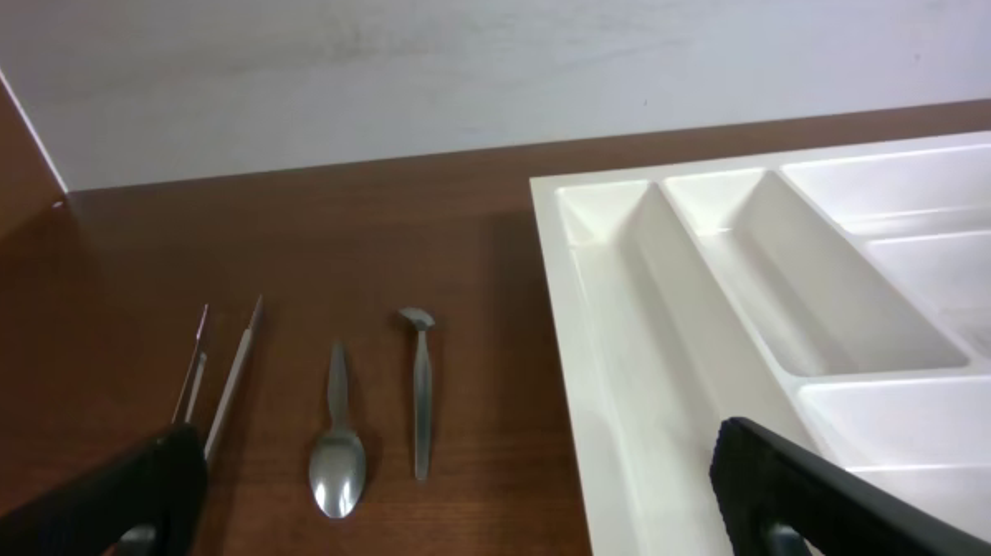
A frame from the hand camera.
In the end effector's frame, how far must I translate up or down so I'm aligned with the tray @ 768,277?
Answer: 10.1 centimeters down
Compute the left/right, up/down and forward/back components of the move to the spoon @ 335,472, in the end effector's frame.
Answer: 6.2 centimeters left, 13.4 centimeters down, 11.7 centimeters forward
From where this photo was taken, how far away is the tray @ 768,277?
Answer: Around 36.9 centimeters
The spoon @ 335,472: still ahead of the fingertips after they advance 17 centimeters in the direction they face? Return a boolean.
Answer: False
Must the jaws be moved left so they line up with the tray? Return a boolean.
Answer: False
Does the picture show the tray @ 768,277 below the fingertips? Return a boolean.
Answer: False
